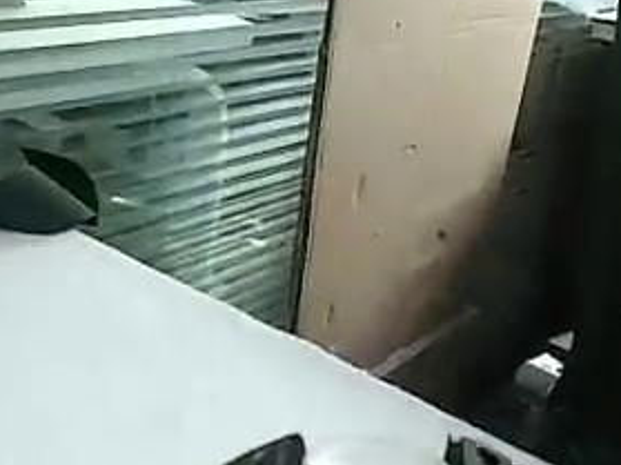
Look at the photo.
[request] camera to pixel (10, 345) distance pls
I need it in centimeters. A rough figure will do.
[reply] 43 centimeters
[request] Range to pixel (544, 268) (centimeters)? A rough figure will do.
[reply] 163 centimeters
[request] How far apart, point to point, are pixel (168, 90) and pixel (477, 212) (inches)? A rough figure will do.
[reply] 23 inches
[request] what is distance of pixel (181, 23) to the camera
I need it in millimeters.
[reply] 899 millimeters
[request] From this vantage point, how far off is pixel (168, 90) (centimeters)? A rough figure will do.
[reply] 92 centimeters
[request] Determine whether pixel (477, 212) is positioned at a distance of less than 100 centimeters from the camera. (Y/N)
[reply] N
